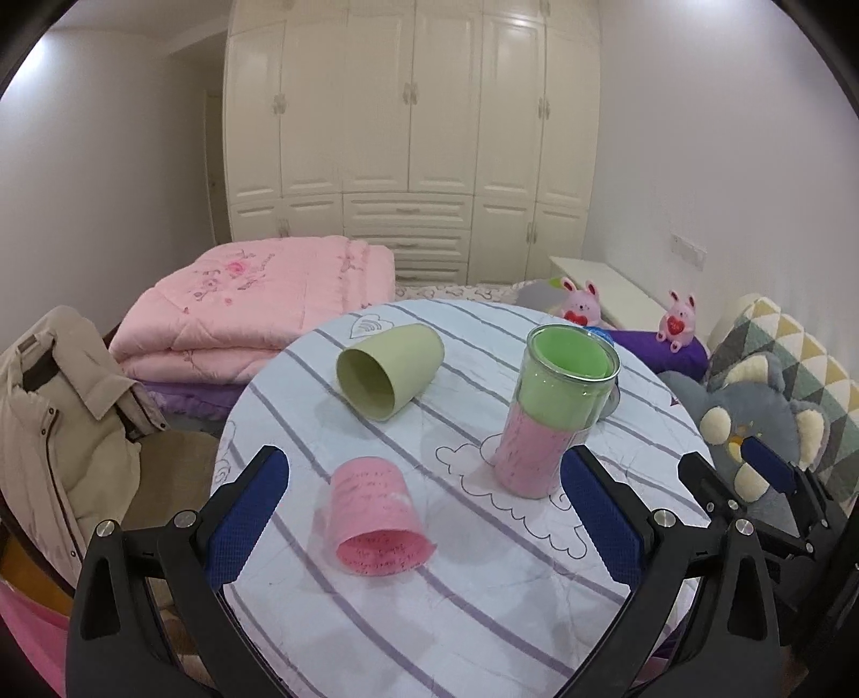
**Question:** Is it the pink quilt located at [210, 323] or the pale green cup located at [386, 369] that's farther from the camera?
Options: the pale green cup | the pink quilt
**Answer:** the pink quilt

**Question:** Planning a pinch grasp: is the pale green cup located at [386, 369] narrower than the 90 millimeters finger gap?
Options: No | Yes
**Answer:** Yes

**Question:** What distance separates the paper cup located at [389, 541] from the camera?
Options: 103 millimeters | 212 millimeters
**Answer:** 212 millimeters

**Question:** Report the longest visible dimension of the pale green cup located at [386, 369].
Options: 23 millimeters | 68 millimeters | 40 millimeters | 117 millimeters
**Answer:** 117 millimeters

